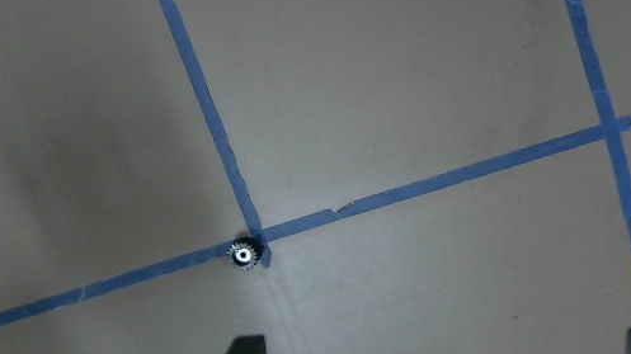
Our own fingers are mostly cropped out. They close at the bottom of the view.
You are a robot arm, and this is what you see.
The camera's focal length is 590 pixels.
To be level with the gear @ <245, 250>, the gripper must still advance 0.241 m.
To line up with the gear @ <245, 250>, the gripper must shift left.
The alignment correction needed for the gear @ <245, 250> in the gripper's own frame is 0.118 m left and 0.050 m down.
